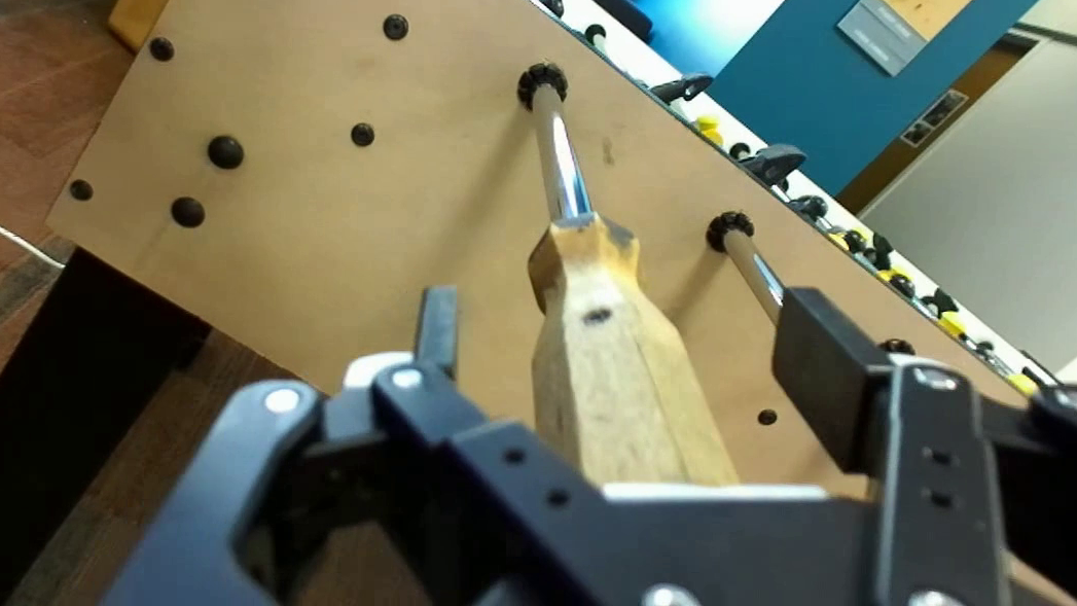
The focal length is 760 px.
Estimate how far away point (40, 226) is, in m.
1.39
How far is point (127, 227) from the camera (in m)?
0.48
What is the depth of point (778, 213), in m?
0.47
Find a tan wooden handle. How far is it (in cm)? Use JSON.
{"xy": [625, 422], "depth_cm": 13.5}
